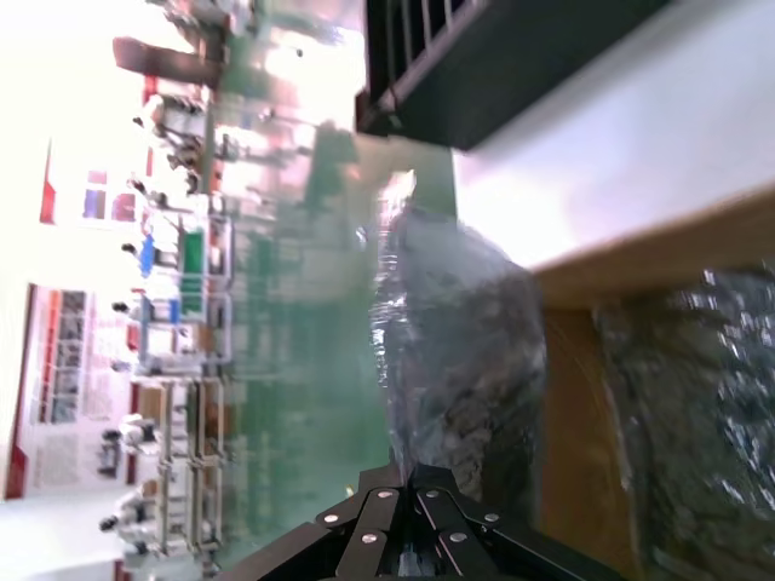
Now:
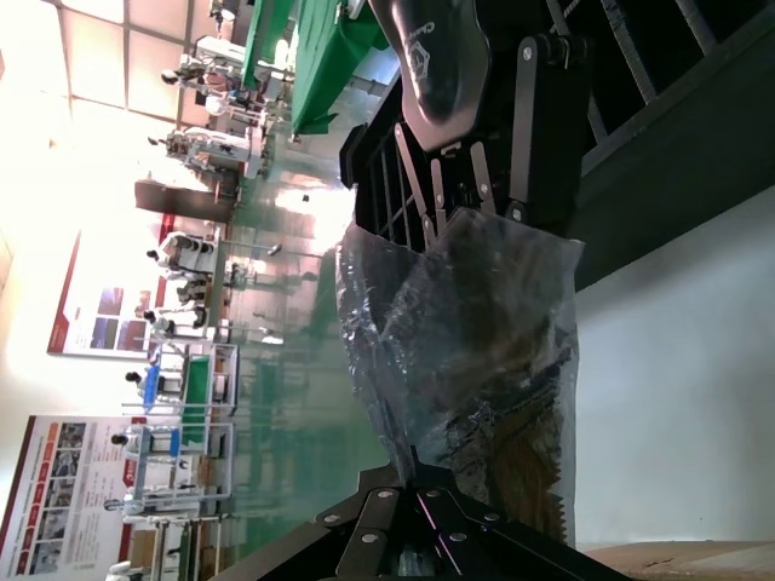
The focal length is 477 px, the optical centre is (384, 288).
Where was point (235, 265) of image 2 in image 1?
[225, 135]
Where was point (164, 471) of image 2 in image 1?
[165, 337]
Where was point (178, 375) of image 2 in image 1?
[173, 248]
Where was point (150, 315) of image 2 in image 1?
[140, 186]
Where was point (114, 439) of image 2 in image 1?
[115, 307]
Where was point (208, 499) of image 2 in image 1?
[209, 363]
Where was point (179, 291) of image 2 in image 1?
[169, 157]
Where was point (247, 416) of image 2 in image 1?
[244, 289]
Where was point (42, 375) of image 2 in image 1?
[37, 245]
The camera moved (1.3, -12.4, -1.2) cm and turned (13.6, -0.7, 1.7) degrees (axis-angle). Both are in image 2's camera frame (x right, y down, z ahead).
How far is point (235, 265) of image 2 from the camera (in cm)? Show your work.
In image 1: (225, 135)
Lens distortion: small
With the camera's turn undone = (225, 135) rotated by (-13.6, 0.7, -1.7) degrees = (236, 258)
Disparity in y = 258 − 265 = -7 px, too small to triangulate
Depth by eye ≈ 764.8 cm
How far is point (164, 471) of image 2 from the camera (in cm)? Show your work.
In image 1: (165, 337)
Lens distortion: small
With the camera's turn undone = (165, 337) rotated by (-13.6, 0.7, -1.7) degrees = (163, 463)
Disparity in y = 463 − 471 = -8 px, too small to triangulate
Depth by eye ≈ 617.3 cm
